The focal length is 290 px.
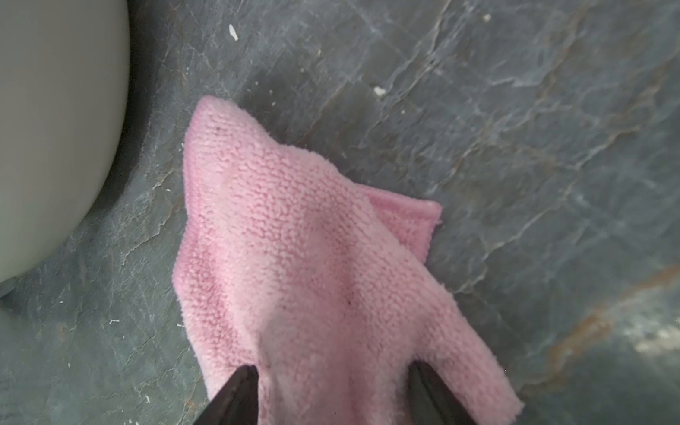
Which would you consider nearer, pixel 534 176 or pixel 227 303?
pixel 534 176

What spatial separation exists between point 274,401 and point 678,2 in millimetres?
146

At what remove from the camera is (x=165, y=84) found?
0.541 ft

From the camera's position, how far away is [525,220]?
0.292 feet

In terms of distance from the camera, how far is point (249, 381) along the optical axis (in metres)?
0.086

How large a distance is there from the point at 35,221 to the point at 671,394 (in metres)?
0.237

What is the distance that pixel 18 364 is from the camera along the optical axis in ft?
1.045

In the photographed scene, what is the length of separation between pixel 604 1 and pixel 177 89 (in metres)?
0.181

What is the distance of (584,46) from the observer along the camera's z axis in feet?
0.263

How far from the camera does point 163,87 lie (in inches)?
6.52

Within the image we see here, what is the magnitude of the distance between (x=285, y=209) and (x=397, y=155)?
44 millimetres

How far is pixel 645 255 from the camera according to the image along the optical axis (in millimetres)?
77

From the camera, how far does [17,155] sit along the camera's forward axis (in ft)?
0.348

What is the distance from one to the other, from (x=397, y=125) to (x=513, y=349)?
0.079 metres

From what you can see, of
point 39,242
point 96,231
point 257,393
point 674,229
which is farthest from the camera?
point 96,231

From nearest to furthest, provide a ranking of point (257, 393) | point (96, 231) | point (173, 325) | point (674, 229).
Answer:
point (674, 229)
point (257, 393)
point (173, 325)
point (96, 231)

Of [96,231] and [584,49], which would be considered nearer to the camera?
[584,49]

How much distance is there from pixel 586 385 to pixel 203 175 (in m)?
0.141

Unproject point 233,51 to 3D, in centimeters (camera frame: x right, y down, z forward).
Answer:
(-5.2, -7.2, 13.9)

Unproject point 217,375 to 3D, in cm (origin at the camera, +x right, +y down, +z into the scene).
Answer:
(-4.9, 6.1, 11.4)

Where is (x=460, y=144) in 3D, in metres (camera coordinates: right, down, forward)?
(0.039, -0.021, 0.096)

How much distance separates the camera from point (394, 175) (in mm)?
107
